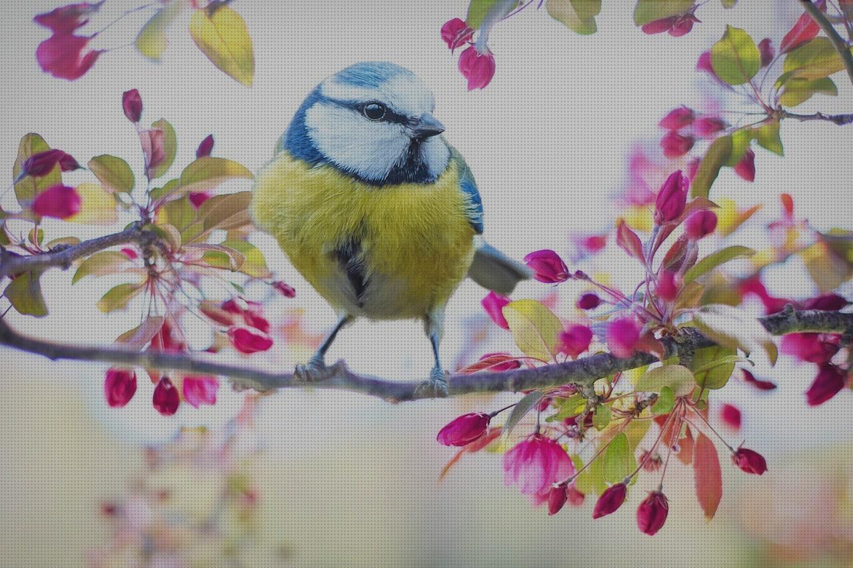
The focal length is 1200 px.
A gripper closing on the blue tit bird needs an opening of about 5 cm.
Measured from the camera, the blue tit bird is 29 cm away.
